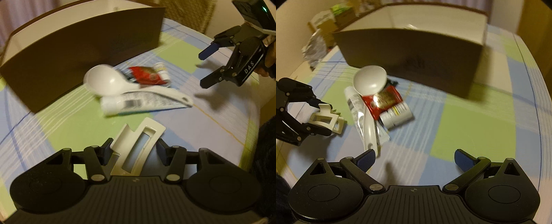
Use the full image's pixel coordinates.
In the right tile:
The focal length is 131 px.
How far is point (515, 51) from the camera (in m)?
0.301
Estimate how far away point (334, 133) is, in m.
0.216
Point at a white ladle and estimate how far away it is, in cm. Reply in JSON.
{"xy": [370, 82], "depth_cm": 25.2}
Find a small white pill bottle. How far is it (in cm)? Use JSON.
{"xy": [396, 113], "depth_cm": 19.1}
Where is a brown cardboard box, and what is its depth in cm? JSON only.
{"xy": [414, 60], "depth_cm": 20.3}
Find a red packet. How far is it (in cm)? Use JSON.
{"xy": [383, 99], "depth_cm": 20.7}
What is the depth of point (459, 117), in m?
0.211
